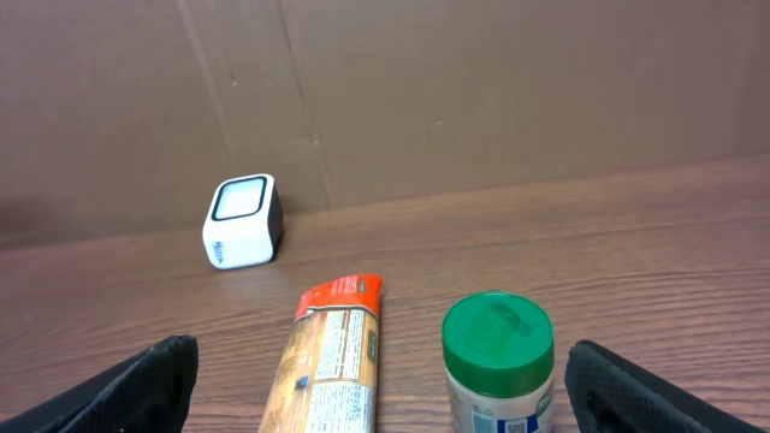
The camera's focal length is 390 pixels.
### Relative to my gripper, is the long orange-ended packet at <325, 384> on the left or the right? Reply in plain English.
In this image, the long orange-ended packet at <325, 384> sits on the gripper's left.

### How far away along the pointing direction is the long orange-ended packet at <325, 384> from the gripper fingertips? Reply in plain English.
Counting only the direction the gripper points, the long orange-ended packet at <325, 384> is ahead of the jaw tips by 13.3 cm.

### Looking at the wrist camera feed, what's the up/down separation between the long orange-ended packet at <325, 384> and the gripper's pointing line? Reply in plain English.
In tool coordinates, the vertical delta from the gripper's pointing axis to the long orange-ended packet at <325, 384> is 15.7 cm down.

